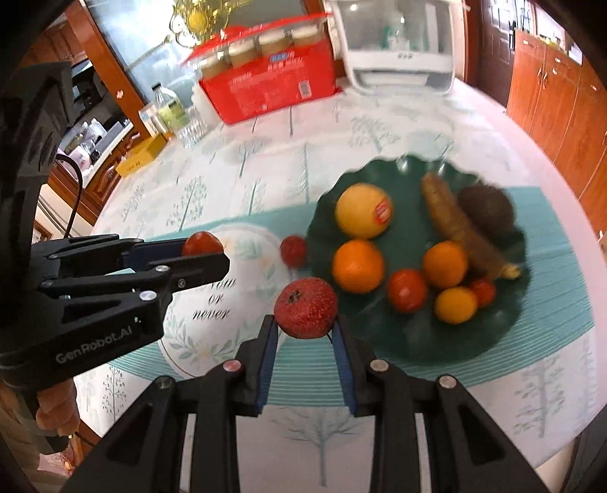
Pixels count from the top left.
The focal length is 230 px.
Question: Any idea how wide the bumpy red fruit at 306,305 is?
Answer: 3.2 cm

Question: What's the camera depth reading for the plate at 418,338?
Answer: 16.6 cm

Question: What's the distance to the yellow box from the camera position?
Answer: 51.4 cm

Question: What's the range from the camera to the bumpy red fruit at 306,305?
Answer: 11.1 cm

